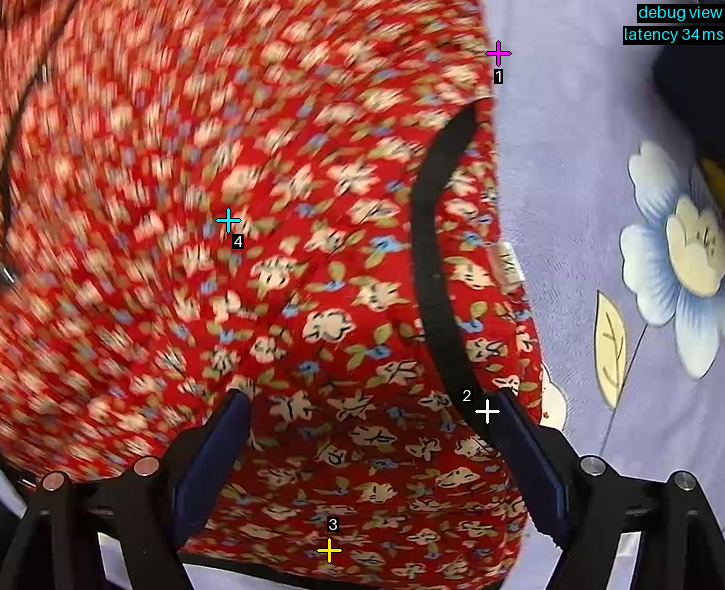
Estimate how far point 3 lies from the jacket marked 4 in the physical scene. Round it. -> It's about 0.14m.
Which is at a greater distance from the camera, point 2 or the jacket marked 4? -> That's the jacket marked 4.
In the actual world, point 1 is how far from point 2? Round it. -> Roughly 0.20m.
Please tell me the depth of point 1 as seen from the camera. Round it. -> It's about 0.17m away.
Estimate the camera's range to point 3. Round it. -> Depth: 0.12m.
